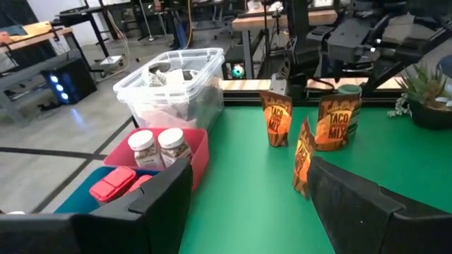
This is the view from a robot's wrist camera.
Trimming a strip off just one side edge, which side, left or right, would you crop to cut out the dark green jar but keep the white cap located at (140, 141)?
right
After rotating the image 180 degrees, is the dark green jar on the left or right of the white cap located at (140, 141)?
left
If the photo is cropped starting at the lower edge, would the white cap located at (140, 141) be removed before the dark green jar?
yes
